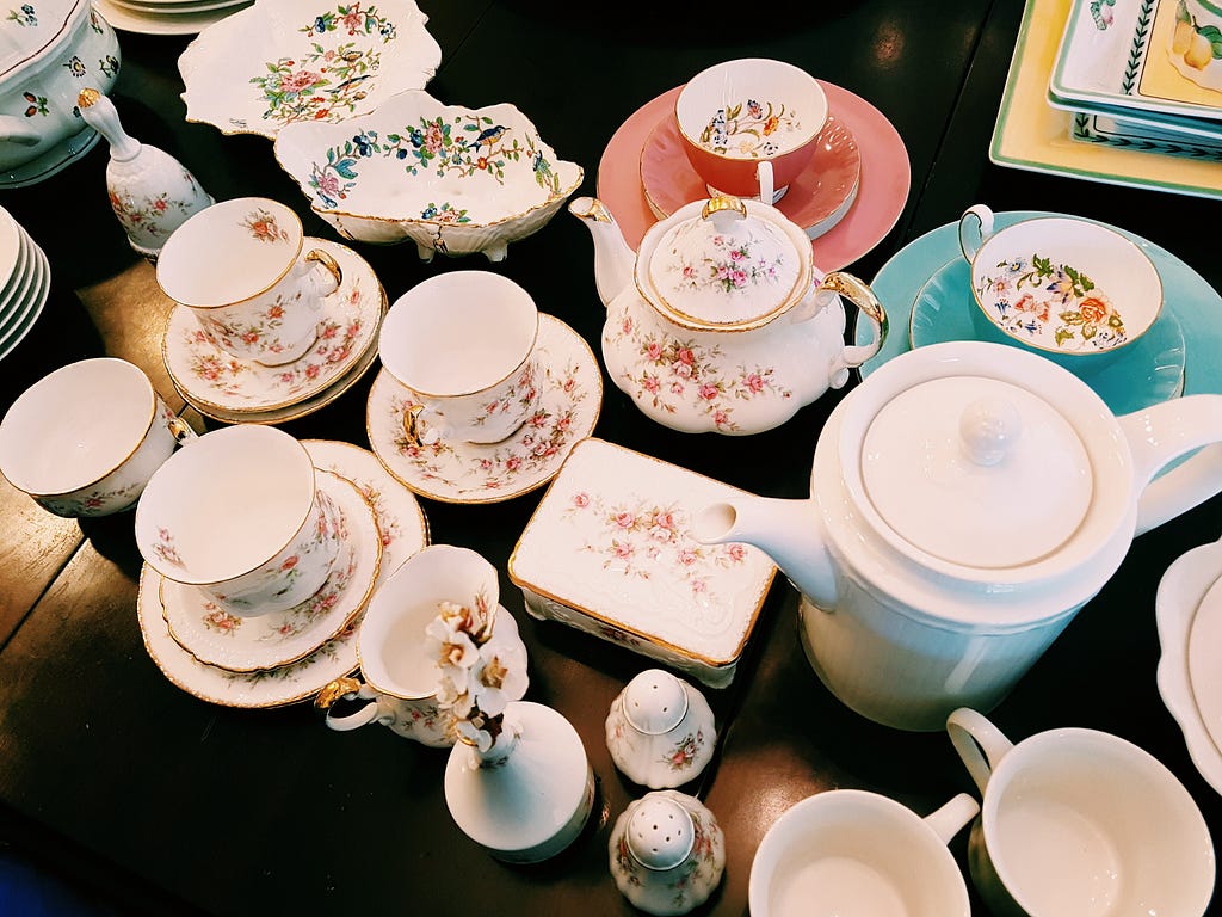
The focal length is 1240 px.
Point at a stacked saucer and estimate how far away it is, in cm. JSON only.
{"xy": [303, 626], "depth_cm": 67.7}
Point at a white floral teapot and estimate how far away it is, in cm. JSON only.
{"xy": [722, 315], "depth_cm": 64.0}
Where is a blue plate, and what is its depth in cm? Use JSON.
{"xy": [1106, 377], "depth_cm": 67.4}
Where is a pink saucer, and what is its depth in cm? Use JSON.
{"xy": [827, 246], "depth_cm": 77.4}
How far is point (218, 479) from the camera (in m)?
0.697
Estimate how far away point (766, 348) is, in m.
0.656
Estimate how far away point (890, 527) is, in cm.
52.1
